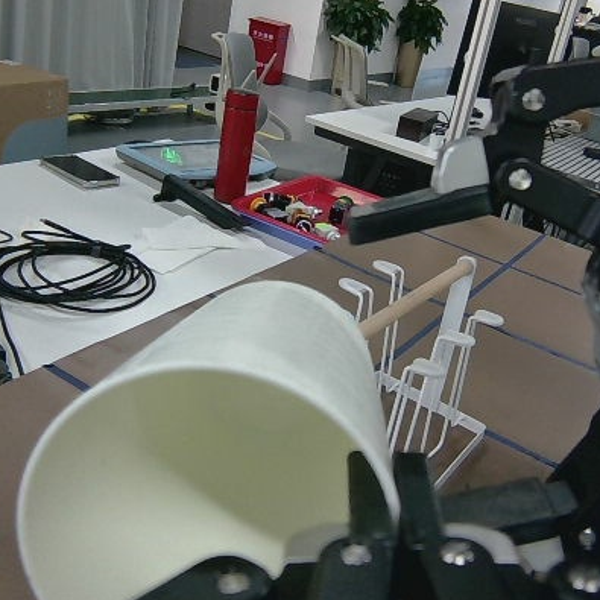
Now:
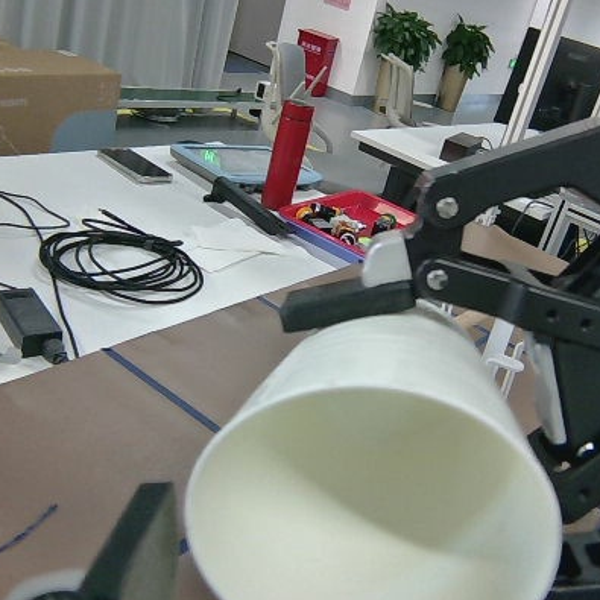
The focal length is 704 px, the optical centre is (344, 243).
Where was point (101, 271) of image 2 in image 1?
[45, 283]
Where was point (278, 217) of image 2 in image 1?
[231, 211]
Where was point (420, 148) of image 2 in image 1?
[375, 127]
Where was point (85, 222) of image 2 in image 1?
[26, 234]
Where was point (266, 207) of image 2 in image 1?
[219, 201]
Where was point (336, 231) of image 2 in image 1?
[292, 219]
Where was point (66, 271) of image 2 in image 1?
[8, 287]
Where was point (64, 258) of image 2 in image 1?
[7, 275]
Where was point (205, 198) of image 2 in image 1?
[155, 198]
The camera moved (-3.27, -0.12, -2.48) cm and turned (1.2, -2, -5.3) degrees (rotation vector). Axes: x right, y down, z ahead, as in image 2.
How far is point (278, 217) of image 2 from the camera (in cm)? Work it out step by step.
Same point in image 1: (231, 211)
Lens distortion: small
With the camera's turn undone = (231, 211) rotated by (-1.2, 2, 5.3) degrees = (259, 217)
Parallax in x = 259 - 278 = -19 px
Pixels from centre = 259 - 344 = -85 px
Depth = (focal length * move right - pixels from centre * move ahead) / parallax = (704 * (-3.27) - (-85) * (-2.48)) / (-19) = (-2302.08 - 210.8) / (-19) = -2512.88 / (-19) = 132.3 cm
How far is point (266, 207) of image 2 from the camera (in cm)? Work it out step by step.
Same point in image 1: (219, 201)
Lens distortion: small
With the camera's turn undone = (219, 201) rotated by (-1.2, 2, 5.3) degrees = (248, 206)
Parallax in x = 248 - 266 = -18 px
Pixels from centre = 248 - 344 = -96 px
Depth = (focal length * move right - pixels from centre * move ahead) / parallax = (704 * (-3.27) - (-96) * (-2.48)) / (-18) = (-2302.08 - 238.08) / (-18) = -2540.16 / (-18) = 141.1 cm
